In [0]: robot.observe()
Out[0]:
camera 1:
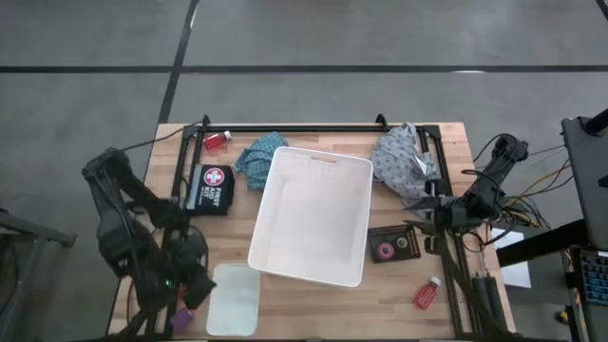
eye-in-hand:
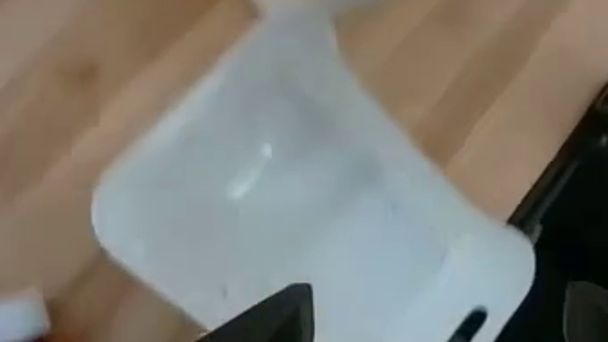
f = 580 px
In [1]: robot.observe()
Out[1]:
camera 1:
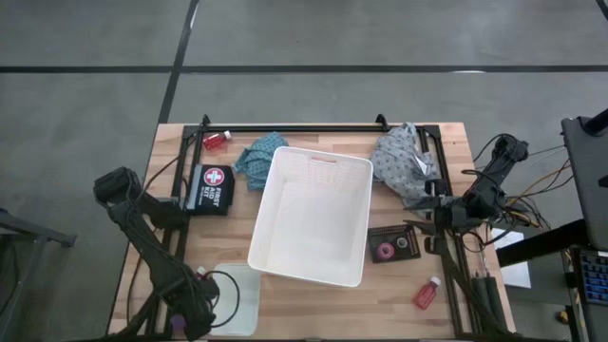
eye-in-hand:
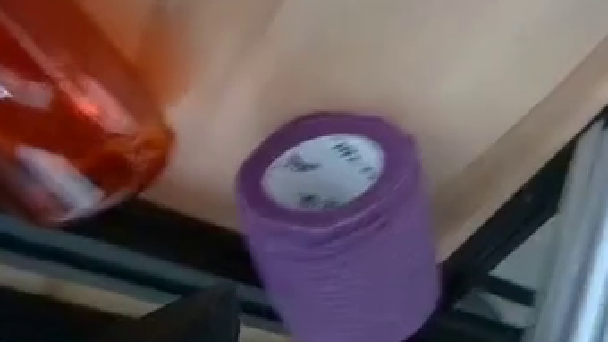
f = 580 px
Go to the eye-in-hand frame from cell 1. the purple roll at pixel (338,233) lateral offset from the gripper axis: left 0.022 meters
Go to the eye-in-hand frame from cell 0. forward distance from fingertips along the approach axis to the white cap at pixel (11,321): 0.139 meters
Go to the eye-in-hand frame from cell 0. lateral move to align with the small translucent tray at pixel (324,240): left 0.051 meters
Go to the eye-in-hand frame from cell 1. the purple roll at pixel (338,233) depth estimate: 0.126 meters
